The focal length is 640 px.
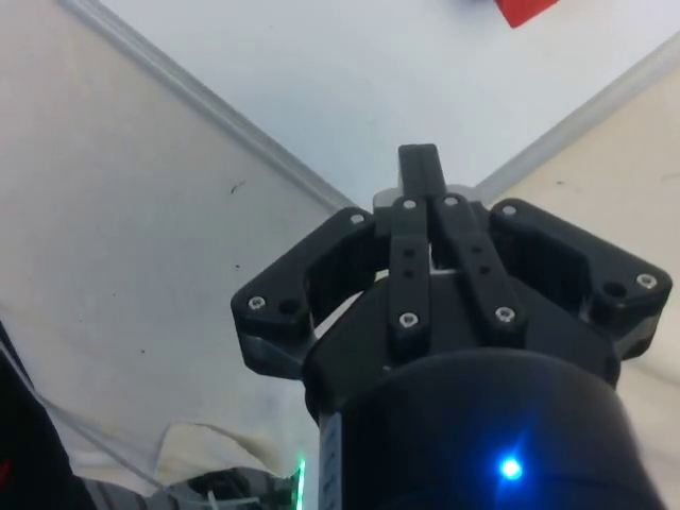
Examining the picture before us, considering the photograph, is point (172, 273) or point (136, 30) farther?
point (172, 273)

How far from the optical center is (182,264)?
1.695 ft

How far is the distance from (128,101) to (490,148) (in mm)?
237

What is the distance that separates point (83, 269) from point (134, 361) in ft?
0.38

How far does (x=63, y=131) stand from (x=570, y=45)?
329mm

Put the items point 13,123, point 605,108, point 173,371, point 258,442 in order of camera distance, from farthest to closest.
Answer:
point 258,442
point 173,371
point 13,123
point 605,108

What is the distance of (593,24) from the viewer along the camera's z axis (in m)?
0.37

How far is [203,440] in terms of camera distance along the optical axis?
676 millimetres

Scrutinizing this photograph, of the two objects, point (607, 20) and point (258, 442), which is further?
point (258, 442)

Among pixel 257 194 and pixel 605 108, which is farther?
pixel 257 194

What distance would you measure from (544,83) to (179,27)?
219 mm

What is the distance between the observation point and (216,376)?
0.61 metres

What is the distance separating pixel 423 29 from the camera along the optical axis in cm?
37.3

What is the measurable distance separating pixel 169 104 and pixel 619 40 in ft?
0.90

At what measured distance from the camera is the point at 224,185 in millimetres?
462

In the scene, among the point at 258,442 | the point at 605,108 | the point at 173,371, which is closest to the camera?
the point at 605,108

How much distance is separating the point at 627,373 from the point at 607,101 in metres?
0.26

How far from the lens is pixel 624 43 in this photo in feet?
1.22

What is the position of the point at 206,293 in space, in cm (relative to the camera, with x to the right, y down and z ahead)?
(-11.3, 2.3, 53.8)

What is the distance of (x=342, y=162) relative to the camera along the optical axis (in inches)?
17.18

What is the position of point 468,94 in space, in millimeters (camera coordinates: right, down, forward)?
(77, -106, 398)

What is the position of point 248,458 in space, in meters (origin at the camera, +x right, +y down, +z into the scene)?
(-0.098, 0.201, 0.678)

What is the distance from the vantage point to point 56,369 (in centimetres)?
62.0
